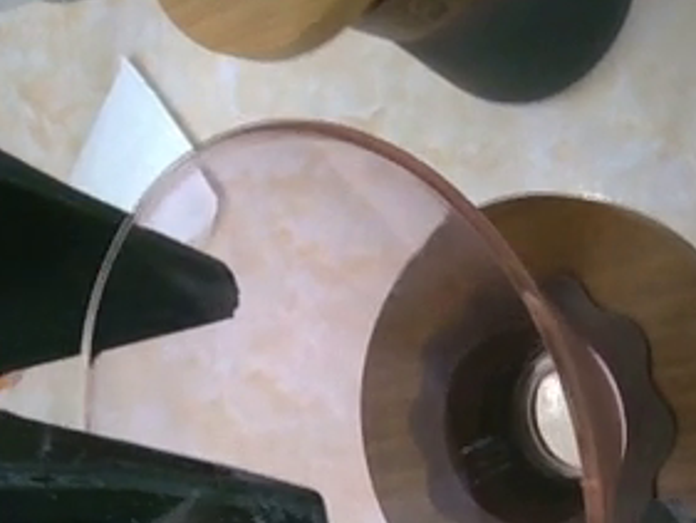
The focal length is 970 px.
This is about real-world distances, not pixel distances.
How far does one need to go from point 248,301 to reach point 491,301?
0.054 m

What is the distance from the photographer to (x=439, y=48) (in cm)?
33.0

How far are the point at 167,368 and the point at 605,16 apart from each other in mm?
209

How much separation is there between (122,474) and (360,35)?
1.057ft

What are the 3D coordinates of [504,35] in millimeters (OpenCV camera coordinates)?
(52, -74, 329)

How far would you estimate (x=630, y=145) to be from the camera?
1.142ft

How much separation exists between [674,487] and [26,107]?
51.7 cm

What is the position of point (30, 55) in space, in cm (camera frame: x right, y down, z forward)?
(-18.4, -11.8, 61.1)

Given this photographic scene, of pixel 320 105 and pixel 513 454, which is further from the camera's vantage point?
pixel 320 105

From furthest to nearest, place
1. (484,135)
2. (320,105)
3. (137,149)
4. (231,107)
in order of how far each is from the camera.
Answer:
(137,149), (231,107), (320,105), (484,135)

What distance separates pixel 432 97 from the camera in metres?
0.409

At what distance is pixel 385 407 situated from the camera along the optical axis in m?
0.228

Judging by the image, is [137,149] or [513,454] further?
[137,149]

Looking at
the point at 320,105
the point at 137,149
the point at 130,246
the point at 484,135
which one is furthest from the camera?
the point at 137,149

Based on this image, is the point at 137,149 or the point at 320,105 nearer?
the point at 320,105

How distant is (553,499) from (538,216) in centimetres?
6.2

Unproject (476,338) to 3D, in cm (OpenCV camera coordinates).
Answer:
(2.9, 1.7, 21.4)

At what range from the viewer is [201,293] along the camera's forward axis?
0.220 m

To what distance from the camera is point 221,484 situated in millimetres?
155

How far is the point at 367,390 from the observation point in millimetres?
230

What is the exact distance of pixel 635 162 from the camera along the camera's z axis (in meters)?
0.347

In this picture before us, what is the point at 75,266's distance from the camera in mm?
211

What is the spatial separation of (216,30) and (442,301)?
0.108m
